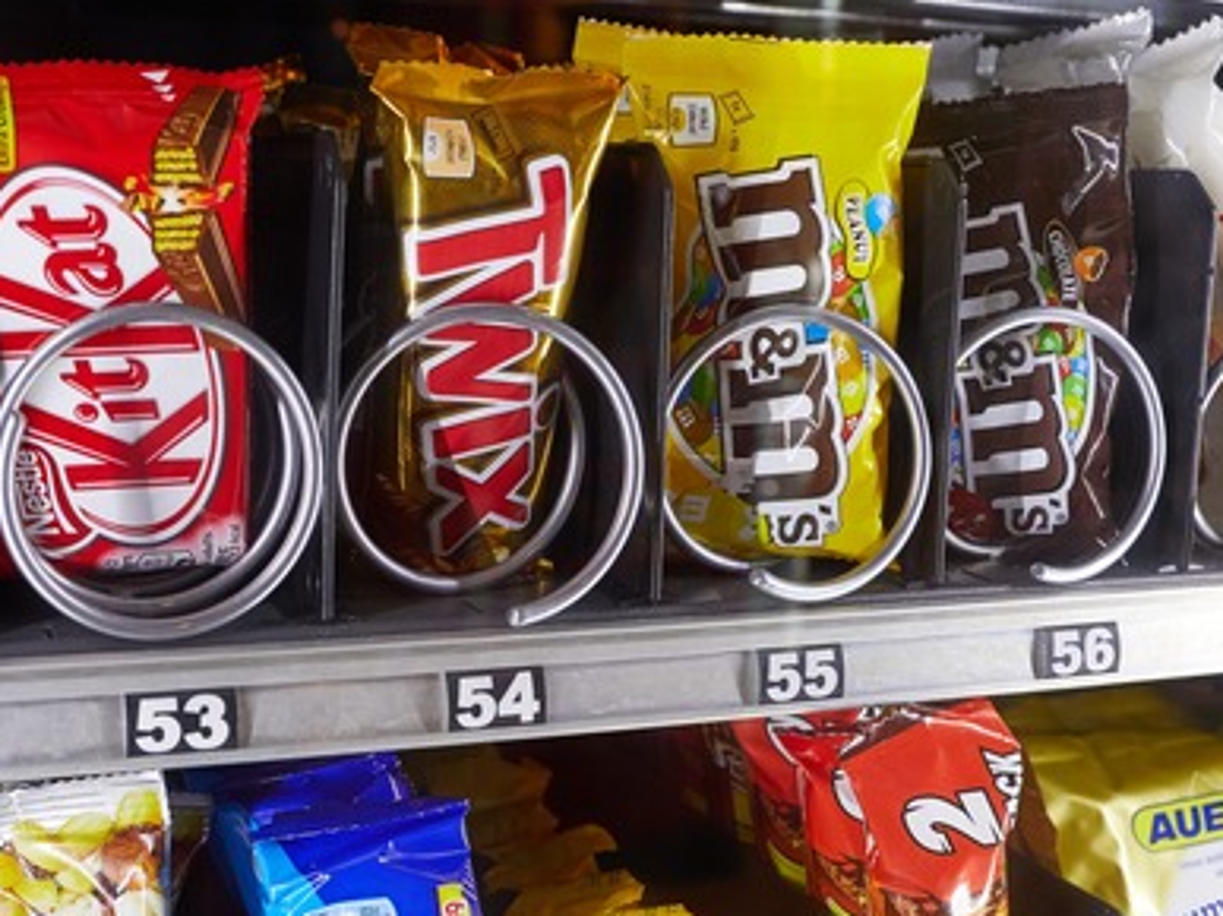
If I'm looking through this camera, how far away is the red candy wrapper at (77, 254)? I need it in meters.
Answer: roughly 0.520 meters
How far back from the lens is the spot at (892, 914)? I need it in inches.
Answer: roughly 25.1 inches
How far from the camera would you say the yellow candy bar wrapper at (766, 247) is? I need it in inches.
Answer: roughly 23.7 inches
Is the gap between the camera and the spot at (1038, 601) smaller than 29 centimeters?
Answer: nope
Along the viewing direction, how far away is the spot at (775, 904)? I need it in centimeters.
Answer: roughly 66.8 centimeters
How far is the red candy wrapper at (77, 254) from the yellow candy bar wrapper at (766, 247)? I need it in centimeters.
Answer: roughly 18.8 centimeters
